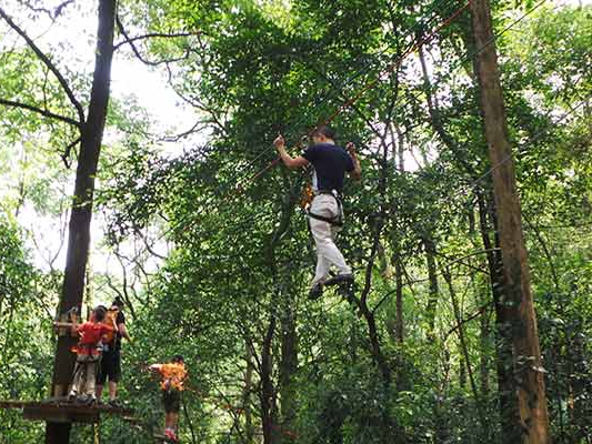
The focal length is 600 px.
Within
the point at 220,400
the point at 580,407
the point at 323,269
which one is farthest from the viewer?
the point at 220,400

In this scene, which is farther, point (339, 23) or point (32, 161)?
point (32, 161)

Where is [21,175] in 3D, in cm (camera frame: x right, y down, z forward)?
(-1017, -171, 2247)

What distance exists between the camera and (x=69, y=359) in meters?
8.78

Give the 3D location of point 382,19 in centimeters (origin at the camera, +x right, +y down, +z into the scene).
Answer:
(128, -299, 888)

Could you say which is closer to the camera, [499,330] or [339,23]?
[499,330]

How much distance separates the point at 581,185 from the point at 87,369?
810 centimetres

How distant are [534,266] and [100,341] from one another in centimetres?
650

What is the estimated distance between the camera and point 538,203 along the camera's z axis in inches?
403

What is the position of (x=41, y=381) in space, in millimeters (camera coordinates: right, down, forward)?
(-5645, 3538, 13444)

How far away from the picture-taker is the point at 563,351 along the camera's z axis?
7826 mm

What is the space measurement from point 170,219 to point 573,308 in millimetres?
6434

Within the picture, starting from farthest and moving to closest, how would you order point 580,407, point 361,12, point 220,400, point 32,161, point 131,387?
point 32,161 > point 220,400 > point 131,387 > point 361,12 > point 580,407

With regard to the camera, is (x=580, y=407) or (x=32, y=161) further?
(x=32, y=161)

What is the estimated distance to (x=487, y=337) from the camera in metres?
9.78

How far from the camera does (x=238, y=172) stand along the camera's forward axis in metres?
9.31

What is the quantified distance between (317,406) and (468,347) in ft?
15.4

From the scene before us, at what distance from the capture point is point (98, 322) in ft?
25.0

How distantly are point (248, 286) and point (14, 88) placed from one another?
677 cm

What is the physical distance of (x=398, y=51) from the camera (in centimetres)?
844

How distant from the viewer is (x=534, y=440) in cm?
512

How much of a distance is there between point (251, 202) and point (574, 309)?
5178mm

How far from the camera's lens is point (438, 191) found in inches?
329
